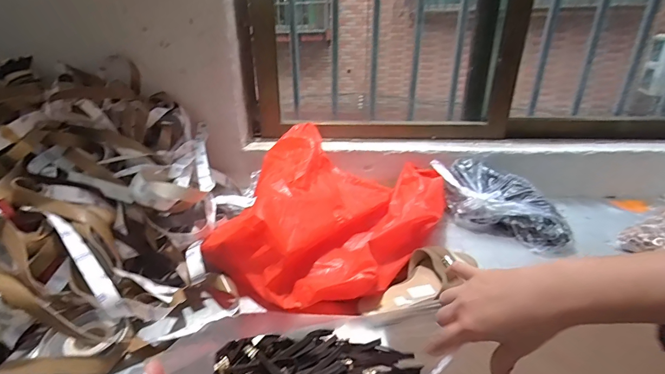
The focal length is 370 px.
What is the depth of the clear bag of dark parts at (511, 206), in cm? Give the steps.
Edge pixels: (431, 161), (573, 251)
Real size ≈ 35.1 cm
Apparent size = √((573 - 431)² + (251 - 161)²) = 168 px
Depth = focal length × real size / apparent size = 370 × 35.1 / 168 = 77.3 cm
